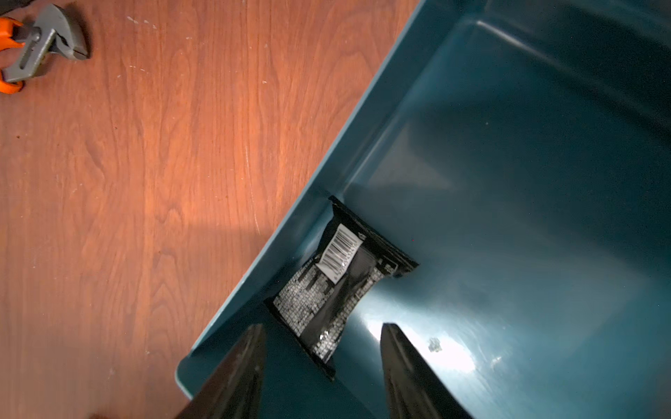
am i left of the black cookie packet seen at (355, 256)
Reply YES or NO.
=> YES
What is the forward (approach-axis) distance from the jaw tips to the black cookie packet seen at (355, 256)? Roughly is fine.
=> Estimated 3 cm.
